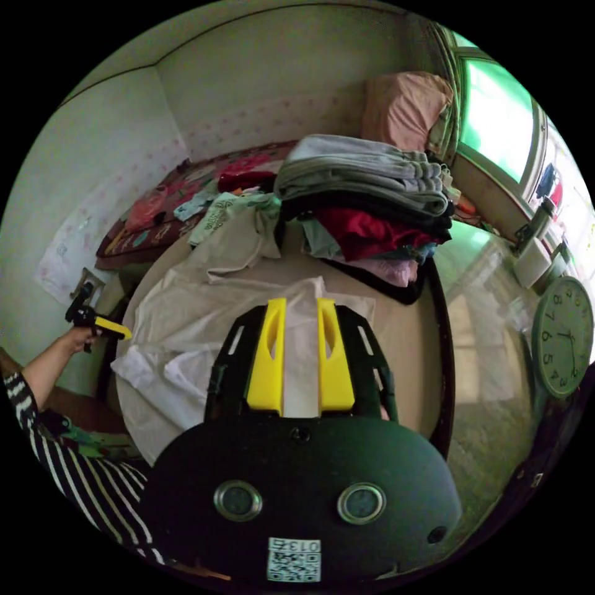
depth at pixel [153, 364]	327 millimetres
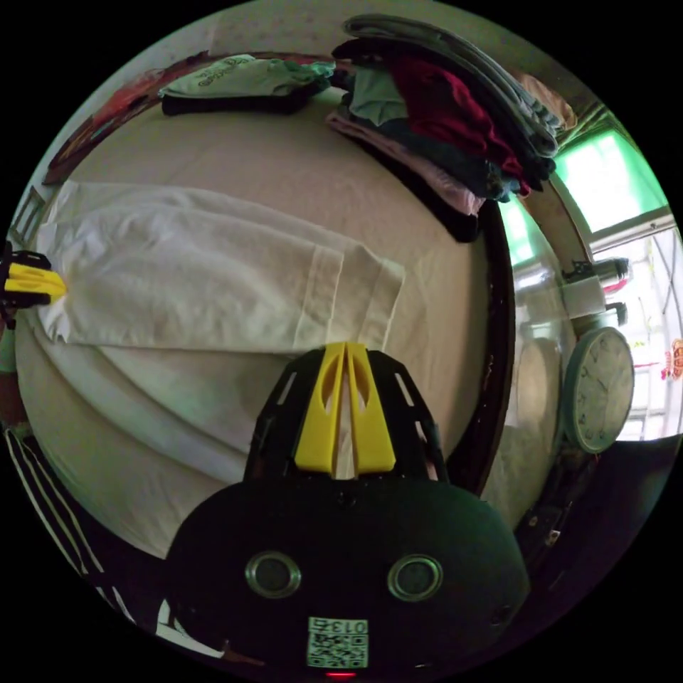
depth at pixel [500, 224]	231 millimetres
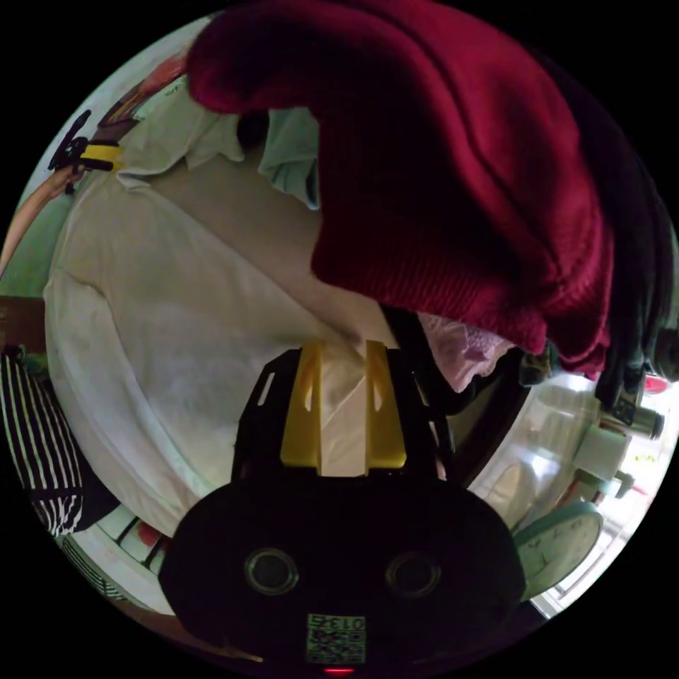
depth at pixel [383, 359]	102 millimetres
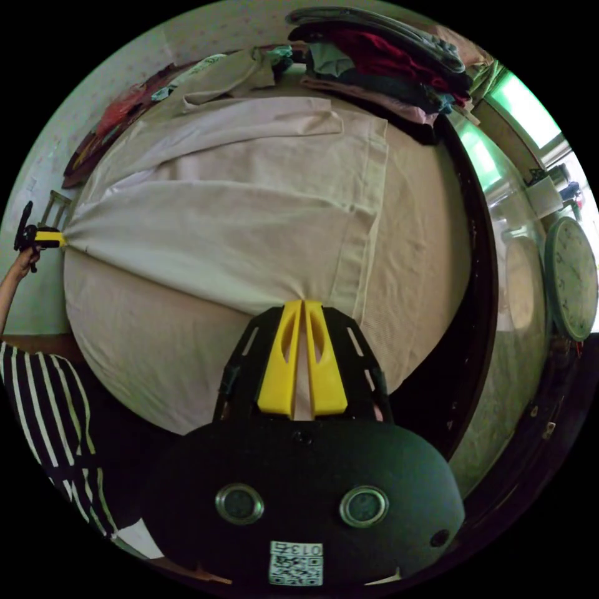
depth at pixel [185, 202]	166 millimetres
